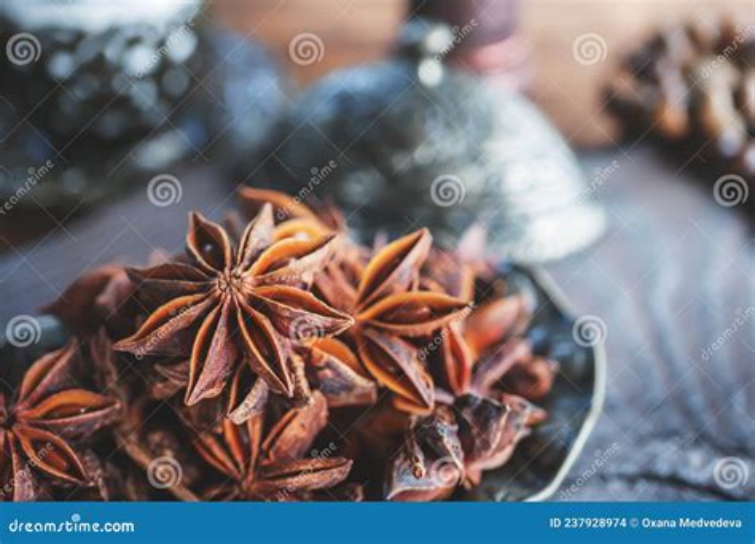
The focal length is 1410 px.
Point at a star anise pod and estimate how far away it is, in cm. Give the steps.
Pixel: (236, 304)
Endpoints: (117, 349), (328, 256)
Size in pixels = √((328 - 117)² + (349 - 256)²) = 231 px
True size ≈ 3.0 cm
Depth = focal length · true size / size in pixels = 1410 · 3.0 / 231 = 18.3 cm
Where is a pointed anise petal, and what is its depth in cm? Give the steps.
Pixel: (413, 312)
Endpoints: (357, 317), (467, 307)
Size in pixels = √((467 - 357)² + (317 - 307)²) = 110 px
True size ≈ 1.5 cm
Depth = focal length · true size / size in pixels = 1410 · 1.5 / 110 = 19.2 cm
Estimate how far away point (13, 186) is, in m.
0.242
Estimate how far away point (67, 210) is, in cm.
25.3
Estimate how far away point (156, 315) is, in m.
0.179
